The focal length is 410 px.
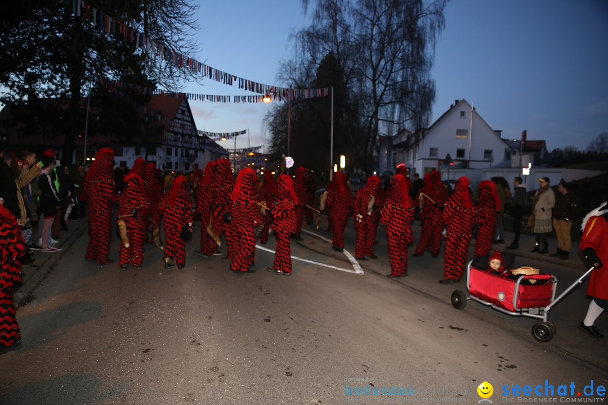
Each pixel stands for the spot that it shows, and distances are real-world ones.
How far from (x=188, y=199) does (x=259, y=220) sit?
56.5 inches

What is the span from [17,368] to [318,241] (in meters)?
9.04

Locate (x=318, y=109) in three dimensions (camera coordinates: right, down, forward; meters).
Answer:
(1.08, -6.78, 30.00)

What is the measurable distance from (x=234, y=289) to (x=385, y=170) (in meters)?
71.6

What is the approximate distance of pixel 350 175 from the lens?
39406 mm

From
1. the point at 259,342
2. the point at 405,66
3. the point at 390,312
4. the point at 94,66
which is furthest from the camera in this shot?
the point at 405,66

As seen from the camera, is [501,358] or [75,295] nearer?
[501,358]

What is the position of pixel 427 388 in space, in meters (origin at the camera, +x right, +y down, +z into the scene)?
(1.16, 1.75, 3.86)

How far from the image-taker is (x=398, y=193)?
787cm

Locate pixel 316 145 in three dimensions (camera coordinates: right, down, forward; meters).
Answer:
(1.01, -4.49, 32.75)

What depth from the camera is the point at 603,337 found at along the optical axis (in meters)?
5.30

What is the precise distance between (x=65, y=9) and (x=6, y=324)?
13133mm

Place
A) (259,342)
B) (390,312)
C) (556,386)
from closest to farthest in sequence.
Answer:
(556,386) < (259,342) < (390,312)

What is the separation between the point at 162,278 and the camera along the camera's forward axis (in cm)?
754

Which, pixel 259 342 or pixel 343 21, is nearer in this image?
pixel 259 342

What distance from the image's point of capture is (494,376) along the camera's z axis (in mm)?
4172

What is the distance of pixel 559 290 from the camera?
24.8 ft

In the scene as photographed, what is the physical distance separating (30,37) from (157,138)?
35498mm

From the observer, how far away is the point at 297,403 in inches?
141

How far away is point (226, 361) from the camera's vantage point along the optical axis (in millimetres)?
4301

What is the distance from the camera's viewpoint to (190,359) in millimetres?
4320

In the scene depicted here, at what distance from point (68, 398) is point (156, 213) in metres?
7.24

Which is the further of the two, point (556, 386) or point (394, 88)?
point (394, 88)
